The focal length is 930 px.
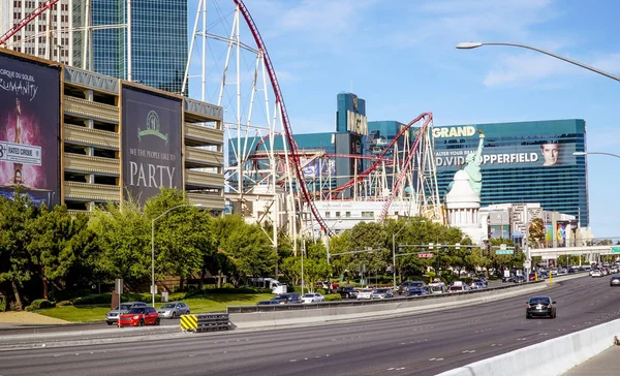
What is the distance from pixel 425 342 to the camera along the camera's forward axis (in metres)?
41.2

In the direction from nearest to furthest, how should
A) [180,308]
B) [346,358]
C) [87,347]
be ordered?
[346,358]
[87,347]
[180,308]

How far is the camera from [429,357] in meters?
32.4

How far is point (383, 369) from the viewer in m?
28.5

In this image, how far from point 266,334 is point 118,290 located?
12047 millimetres

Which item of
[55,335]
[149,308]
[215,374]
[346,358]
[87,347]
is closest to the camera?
[215,374]

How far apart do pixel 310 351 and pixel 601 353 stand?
36.1 feet

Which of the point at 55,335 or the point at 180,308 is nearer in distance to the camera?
the point at 55,335

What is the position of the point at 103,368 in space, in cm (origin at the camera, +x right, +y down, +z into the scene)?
(-649, 568, 2942)

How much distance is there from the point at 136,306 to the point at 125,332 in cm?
947

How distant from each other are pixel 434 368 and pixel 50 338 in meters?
26.1

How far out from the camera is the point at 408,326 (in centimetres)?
5641

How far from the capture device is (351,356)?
110ft

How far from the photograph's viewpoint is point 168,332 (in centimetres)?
5241

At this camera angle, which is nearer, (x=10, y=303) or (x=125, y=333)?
(x=125, y=333)

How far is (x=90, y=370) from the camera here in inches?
1128

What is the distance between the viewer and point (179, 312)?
72750 mm

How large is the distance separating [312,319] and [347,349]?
26.8m

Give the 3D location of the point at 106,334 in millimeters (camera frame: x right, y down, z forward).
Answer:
(-11061, 7965, 50906)

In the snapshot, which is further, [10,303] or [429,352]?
[10,303]

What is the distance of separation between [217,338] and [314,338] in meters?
5.30

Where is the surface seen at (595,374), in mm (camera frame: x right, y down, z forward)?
(7591, 4955, 24828)

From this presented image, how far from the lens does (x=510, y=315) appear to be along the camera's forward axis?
67.7 meters
